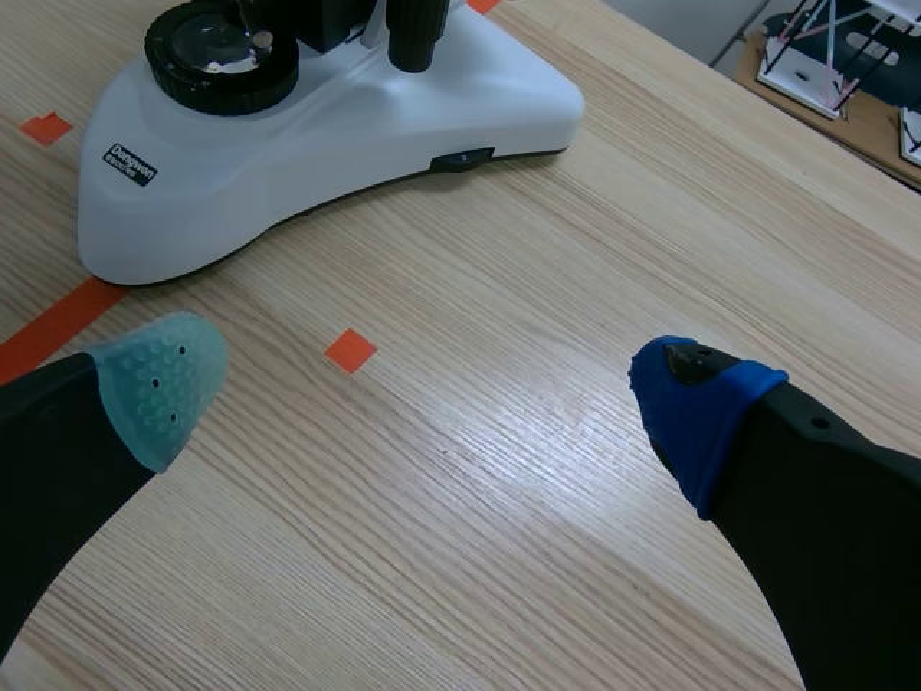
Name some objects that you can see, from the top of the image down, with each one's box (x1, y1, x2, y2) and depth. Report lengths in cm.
- white microscope: [78, 0, 584, 285], 24.9 cm
- orange tape: [20, 112, 72, 147], 30.8 cm
- orange tape: [0, 278, 127, 386], 26.0 cm
- orange tape: [325, 328, 377, 374], 29.2 cm

